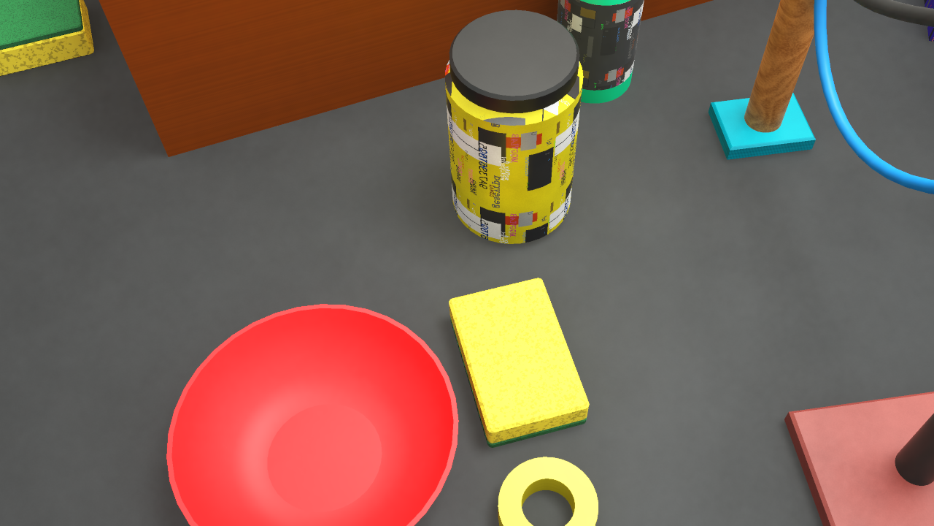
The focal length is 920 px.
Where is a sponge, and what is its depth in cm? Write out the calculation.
Position in the image: (517, 362)
Opposite edges: (497, 288), (541, 434)
Size in the image = sqrt((541 - 497)^2 + (434 - 288)^2) = 152 px
Physical size: about 10.4 cm
Distance = focal length * physical size / size in the image = 920 * 10.4 / 152 = 62.9 cm
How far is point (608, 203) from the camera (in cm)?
69.9
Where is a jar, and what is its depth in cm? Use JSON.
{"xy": [513, 124], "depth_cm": 57.0}
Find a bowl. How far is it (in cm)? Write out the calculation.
Position in the image: (314, 424)
Opposite edges: (173, 414), (457, 414)
Size in the image = 457 - 173 = 284 px
Physical size: about 17.2 cm
Distance = focal length * physical size / size in the image = 920 * 17.2 / 284 = 55.7 cm
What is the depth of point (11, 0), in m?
0.805
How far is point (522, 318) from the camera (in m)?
0.613
